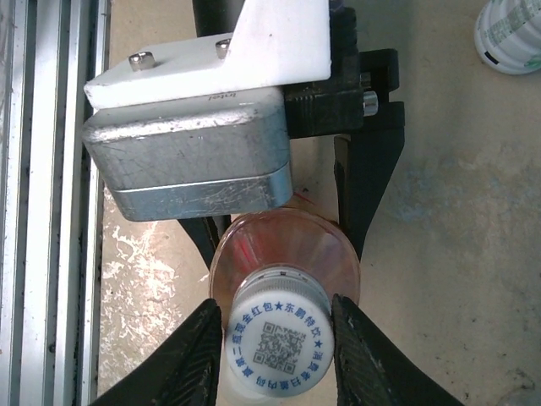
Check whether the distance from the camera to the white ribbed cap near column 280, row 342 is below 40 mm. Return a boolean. False
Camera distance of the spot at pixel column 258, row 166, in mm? About 65 mm
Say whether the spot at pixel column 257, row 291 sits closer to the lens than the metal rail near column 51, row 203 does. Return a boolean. True
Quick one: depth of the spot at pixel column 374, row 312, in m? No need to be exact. About 0.27 m
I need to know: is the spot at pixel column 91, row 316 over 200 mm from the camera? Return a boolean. True
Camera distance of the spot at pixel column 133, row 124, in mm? About 62 mm
